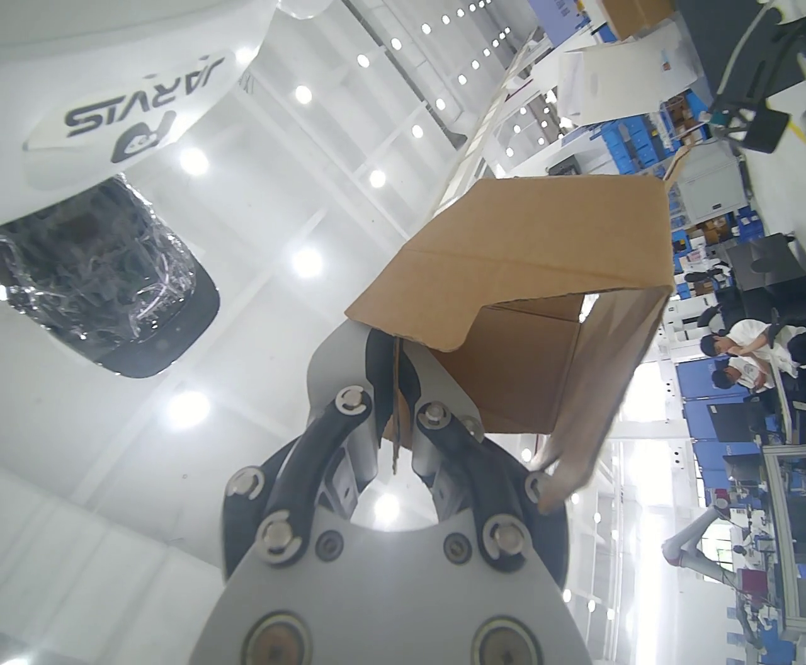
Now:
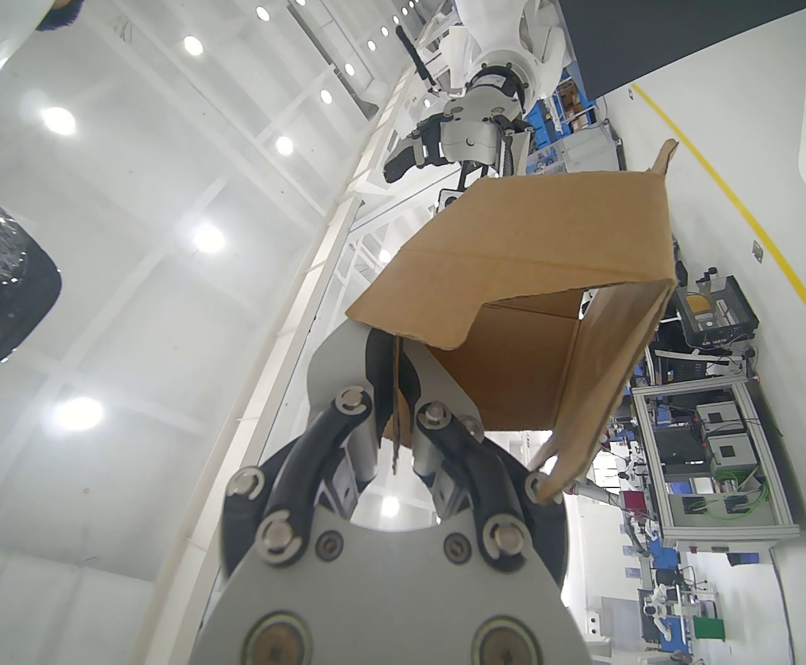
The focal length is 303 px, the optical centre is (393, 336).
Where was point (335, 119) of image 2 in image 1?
[425, 151]
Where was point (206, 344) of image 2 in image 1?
[296, 356]
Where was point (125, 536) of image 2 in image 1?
[210, 524]
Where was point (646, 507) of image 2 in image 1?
[768, 591]
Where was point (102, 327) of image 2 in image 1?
[216, 336]
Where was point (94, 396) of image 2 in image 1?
[204, 394]
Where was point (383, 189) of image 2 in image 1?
hidden
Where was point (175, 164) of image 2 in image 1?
[285, 198]
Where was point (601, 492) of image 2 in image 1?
[714, 567]
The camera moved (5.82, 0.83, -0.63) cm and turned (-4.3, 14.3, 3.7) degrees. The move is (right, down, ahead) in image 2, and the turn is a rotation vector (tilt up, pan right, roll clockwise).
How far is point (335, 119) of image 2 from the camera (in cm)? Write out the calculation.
Same point in image 1: (425, 151)
Lens distortion: small
Without the rotation = (425, 151) rotated by (4.3, -14.3, -3.7) degrees = (335, 117)
Disparity in y = 117 − 119 = -2 px, too small to triangulate
Depth by eye ≈ 789.3 cm
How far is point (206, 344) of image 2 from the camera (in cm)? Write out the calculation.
Same point in image 1: (296, 356)
Lens distortion: small
Without the rotation = (296, 356) rotated by (4.3, -14.3, -3.7) degrees = (205, 344)
Disparity in x = 205 − 206 = -1 px, too small to triangulate
Depth by eye ≈ 560.1 cm
